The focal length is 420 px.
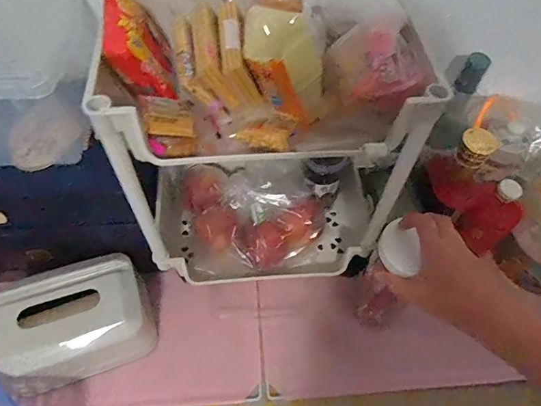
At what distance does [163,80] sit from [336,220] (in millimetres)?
354

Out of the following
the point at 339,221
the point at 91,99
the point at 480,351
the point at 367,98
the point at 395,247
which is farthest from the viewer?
the point at 339,221

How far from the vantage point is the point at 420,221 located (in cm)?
43.2

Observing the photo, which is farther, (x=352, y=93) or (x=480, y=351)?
(x=480, y=351)

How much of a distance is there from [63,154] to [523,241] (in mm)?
664

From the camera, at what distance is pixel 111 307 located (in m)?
0.505

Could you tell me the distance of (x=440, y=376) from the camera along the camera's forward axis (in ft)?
1.818

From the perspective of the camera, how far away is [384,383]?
563 millimetres

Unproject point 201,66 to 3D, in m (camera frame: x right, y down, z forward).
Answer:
(-0.061, -0.120, 0.370)

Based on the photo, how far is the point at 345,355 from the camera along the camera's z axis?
0.579 m

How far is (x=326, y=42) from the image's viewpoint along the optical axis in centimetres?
36.5

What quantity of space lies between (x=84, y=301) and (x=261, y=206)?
24.3 centimetres

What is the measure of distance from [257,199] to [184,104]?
21.1cm

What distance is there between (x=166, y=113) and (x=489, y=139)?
35.5 centimetres

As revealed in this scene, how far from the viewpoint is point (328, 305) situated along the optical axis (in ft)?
1.982

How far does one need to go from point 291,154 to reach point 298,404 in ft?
1.166

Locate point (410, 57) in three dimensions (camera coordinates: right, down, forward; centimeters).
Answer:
(12.3, -12.8, 36.8)

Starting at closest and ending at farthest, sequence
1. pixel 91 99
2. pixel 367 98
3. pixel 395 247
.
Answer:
pixel 91 99 → pixel 367 98 → pixel 395 247

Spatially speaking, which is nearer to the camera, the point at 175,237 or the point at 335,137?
the point at 335,137

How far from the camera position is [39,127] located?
1.499ft

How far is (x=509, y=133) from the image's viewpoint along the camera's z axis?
1.842ft

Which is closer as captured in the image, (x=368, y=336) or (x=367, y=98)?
(x=367, y=98)

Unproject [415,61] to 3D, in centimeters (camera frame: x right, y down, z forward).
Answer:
(12.7, -12.4, 36.6)
